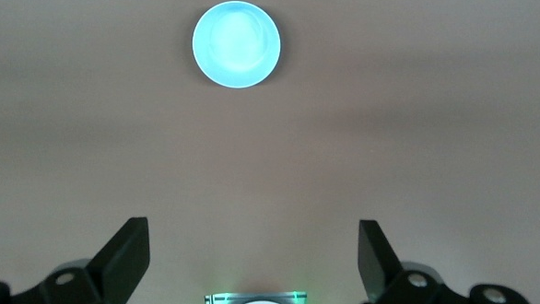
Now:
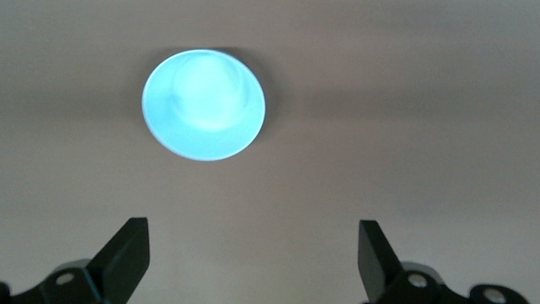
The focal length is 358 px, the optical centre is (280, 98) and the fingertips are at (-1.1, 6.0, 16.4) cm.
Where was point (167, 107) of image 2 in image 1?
[206, 50]
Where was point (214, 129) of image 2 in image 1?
[238, 70]
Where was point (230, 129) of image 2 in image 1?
[251, 69]
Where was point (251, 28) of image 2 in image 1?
out of view
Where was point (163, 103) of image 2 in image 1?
[204, 46]
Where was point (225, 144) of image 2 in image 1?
[249, 78]
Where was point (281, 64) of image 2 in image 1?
[291, 17]
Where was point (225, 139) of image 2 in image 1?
[249, 76]
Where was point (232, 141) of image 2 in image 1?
[255, 76]
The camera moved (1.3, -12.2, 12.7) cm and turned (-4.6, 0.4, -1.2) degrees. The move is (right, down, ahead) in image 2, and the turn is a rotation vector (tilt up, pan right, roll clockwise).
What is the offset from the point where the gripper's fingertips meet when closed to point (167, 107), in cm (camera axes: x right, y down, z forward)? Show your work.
Same point in image 1: (206, 50)
Lens distortion: small
Without the rotation = (206, 50) rotated by (4.6, -0.4, 1.2) degrees = (204, 19)
Disparity in y = 19 − 107 = -88 px
Pixels from centre = 19 − 98 = -79 px
Depth = (focal length × move down − pixels from centre × move ahead) ÷ disparity = (358 × (-12.2) − (-79) × 12.7) ÷ (-88) = (-4367.6 − (-1003.3)) ÷ (-88) = -3364.3 ÷ (-88) = 38.2 cm
Right of the camera = (x − centre x) × depth ÷ focal length = (167 − 280) × 38.2 ÷ 358 = -12.1 cm
Down from the camera = (y − centre y) × depth ÷ focal length = (107 − 98) × 38.2 ÷ 358 = 1.0 cm
Offset = (right, down, depth) − fingertips = (-12.1, 1.0, 38.2) − (-1.1, 6.0, 16.4) = (-11.0, -5.0, 21.8) cm
Between the fingers? no
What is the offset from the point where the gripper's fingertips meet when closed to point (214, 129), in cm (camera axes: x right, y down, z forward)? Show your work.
Same point in image 1: (238, 70)
Lens distortion: small
Without the rotation = (238, 70) rotated by (4.6, -0.4, 1.2) degrees = (236, 40)
Disparity in y = 40 − 129 = -89 px
Pixels from centre = 40 − 98 = -58 px
Depth = (focal length × move down − pixels from centre × move ahead) ÷ disparity = (358 × (-12.2) − (-58) × 12.7) ÷ (-89) = (-4367.6 − (-736.6)) ÷ (-89) = -3631 ÷ (-89) = 40.8 cm
Right of the camera = (x − centre x) × depth ÷ focal length = (214 − 280) × 40.8 ÷ 358 = -7.5 cm
Down from the camera = (y − centre y) × depth ÷ focal length = (129 − 98) × 40.8 ÷ 358 = 3.5 cm
Offset = (right, down, depth) − fingertips = (-7.5, 3.5, 40.8) − (-1.1, 6.0, 16.4) = (-6.4, -2.5, 24.4) cm
Between the fingers? no
